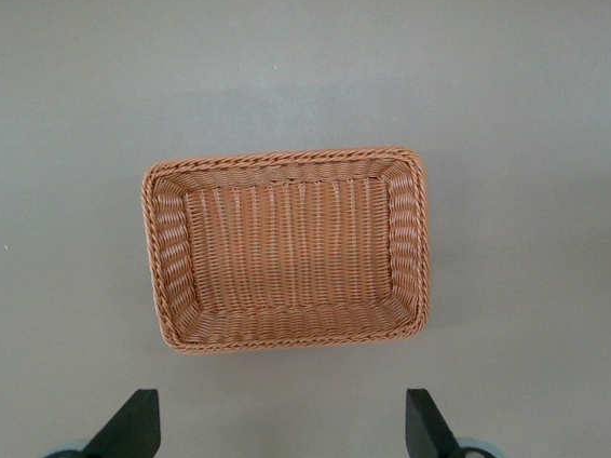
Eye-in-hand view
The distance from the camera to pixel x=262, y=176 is 54.3 centimetres.
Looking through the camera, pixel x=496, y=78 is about 54.8 centimetres away.
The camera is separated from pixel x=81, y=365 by 58.9 centimetres.
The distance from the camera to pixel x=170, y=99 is 54.6 centimetres.
